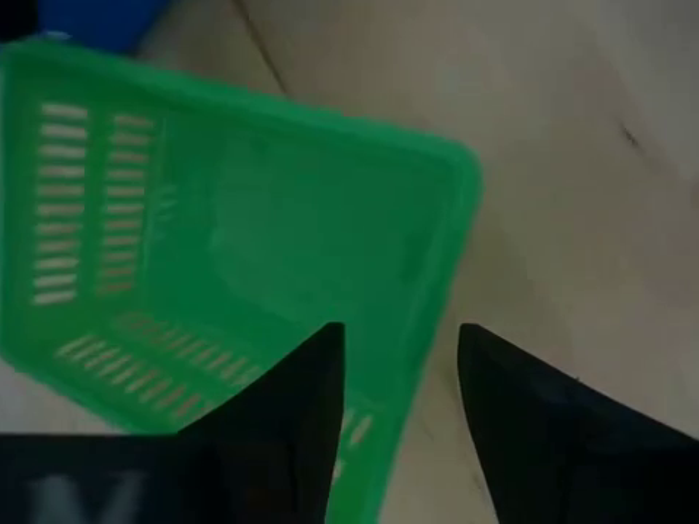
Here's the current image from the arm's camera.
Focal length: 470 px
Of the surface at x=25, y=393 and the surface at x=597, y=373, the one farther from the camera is the surface at x=25, y=393.
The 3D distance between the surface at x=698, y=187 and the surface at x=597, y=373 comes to 0.061 m.
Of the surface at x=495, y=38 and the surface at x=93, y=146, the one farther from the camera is the surface at x=93, y=146.
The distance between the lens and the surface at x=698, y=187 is 0.126 m.
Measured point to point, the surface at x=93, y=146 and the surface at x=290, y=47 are 0.081 m apart.
